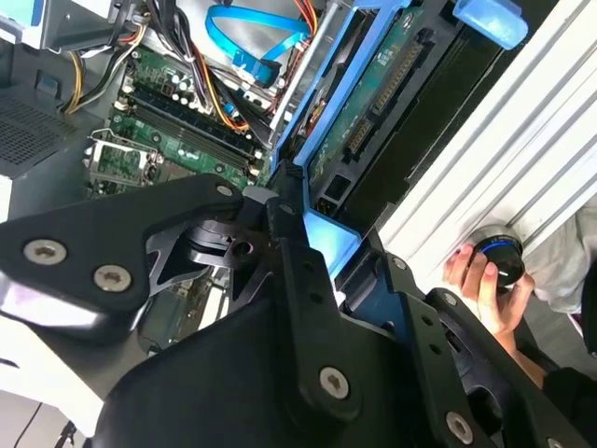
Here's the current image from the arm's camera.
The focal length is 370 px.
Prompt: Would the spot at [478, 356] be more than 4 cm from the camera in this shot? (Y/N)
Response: Y

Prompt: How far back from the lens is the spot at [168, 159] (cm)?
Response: From the viewpoint of this photo, the spot at [168, 159] is 41 cm away.

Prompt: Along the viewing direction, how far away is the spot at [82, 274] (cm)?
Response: The camera sees the spot at [82, 274] at a depth of 6 cm.

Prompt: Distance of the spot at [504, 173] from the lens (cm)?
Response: The distance between the lens and the spot at [504, 173] is 43 cm.

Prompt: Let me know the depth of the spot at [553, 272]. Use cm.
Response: Measured from the camera, the spot at [553, 272] is 71 cm away.

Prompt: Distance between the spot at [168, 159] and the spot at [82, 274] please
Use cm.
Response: The distance of the spot at [168, 159] from the spot at [82, 274] is about 37 cm.

